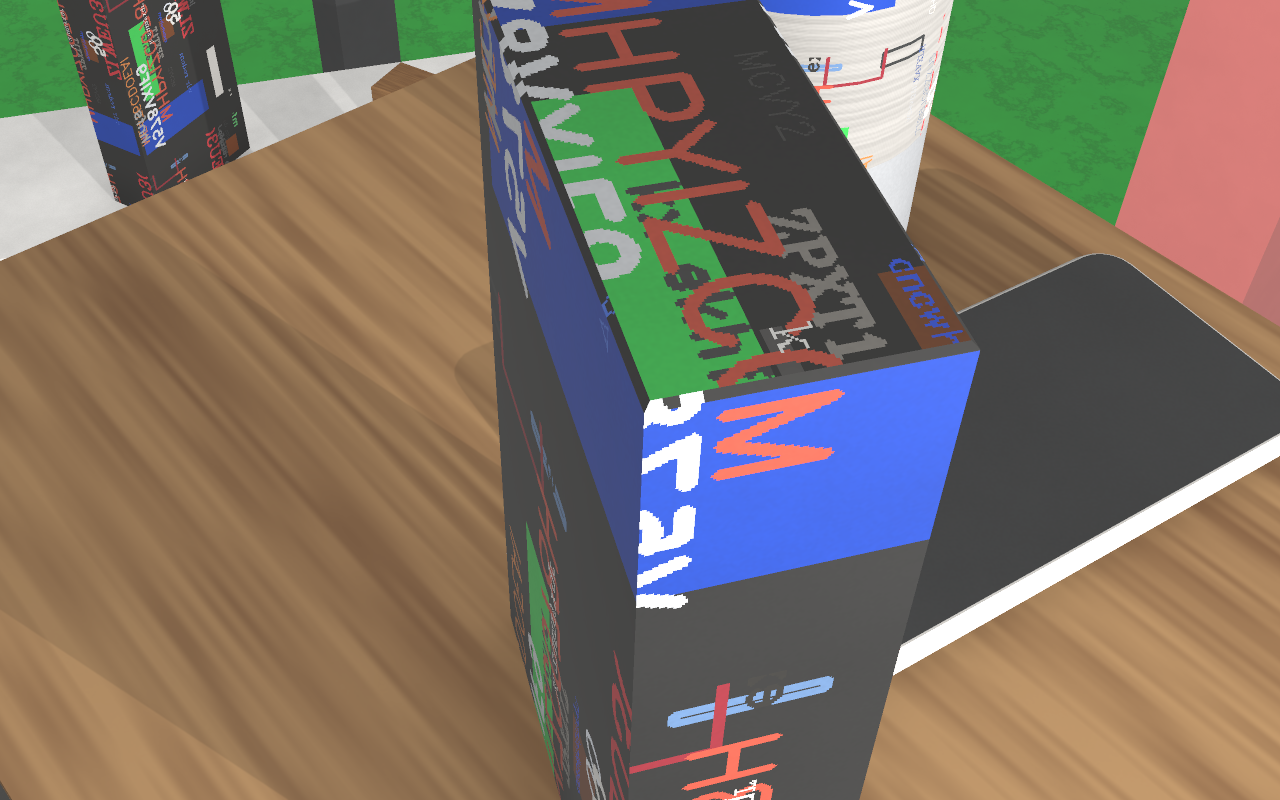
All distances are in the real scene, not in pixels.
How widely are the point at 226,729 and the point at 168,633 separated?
28 mm

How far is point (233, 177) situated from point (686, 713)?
0.896ft

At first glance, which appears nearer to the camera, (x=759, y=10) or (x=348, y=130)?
(x=759, y=10)

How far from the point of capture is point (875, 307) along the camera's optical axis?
0.154 m

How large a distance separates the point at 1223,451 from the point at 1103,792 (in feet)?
0.306

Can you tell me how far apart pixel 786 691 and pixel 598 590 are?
2.7 centimetres

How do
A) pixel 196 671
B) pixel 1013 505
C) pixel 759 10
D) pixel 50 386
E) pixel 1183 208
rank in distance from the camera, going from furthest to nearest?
pixel 1183 208 → pixel 50 386 → pixel 1013 505 → pixel 196 671 → pixel 759 10

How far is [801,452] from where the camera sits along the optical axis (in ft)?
0.507

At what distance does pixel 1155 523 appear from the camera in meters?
0.328

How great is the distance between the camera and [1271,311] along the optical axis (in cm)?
139.3

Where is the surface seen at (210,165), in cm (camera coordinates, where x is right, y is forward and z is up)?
(-29.4, 100.8, 16.1)

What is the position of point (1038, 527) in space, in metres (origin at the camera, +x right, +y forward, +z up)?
(0.087, 0.319, -0.028)

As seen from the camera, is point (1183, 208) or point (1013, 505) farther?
point (1183, 208)

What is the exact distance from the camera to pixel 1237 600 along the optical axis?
31.7cm

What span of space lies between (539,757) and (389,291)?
142 millimetres

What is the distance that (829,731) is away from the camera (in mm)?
200

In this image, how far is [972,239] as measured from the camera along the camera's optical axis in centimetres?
40.0

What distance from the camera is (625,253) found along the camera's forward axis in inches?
6.24

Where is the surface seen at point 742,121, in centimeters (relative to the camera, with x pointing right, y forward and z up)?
(1.2, 17.6, 3.3)

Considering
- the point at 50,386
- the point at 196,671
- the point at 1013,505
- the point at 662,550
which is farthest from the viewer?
the point at 50,386

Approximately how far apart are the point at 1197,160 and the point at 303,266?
42.04 inches

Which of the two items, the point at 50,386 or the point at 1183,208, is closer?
the point at 50,386

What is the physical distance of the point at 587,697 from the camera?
0.716ft
